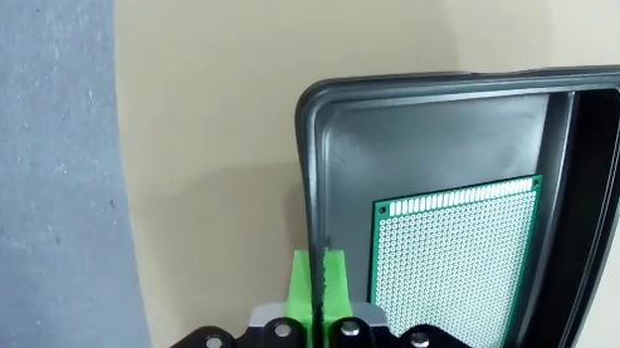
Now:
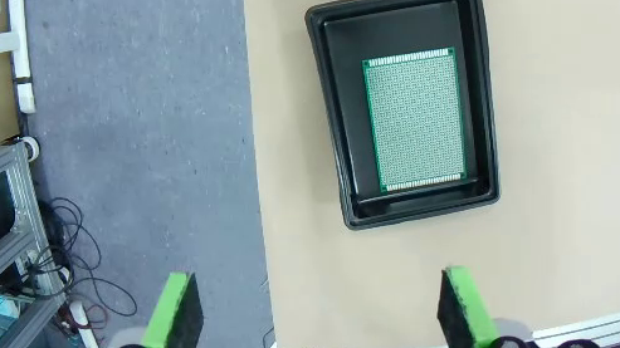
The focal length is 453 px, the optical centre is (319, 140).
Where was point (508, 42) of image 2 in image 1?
hidden
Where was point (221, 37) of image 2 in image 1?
[85, 78]
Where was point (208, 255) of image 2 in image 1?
[83, 333]
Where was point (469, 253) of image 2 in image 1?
out of view
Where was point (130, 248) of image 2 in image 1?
out of view
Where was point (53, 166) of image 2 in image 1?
out of view
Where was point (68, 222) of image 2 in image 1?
out of view
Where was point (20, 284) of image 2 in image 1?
out of view
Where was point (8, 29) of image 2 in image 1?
out of view
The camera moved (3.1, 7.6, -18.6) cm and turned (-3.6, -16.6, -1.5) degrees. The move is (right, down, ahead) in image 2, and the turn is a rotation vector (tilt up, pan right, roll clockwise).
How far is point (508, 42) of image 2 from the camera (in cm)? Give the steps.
In image 1: hidden, so can't triangulate
Depth ≈ 36.7 cm
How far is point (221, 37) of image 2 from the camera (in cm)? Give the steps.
In image 1: (85, 78)
Lens distortion: too large to triangulate
Depth ≈ 124.4 cm
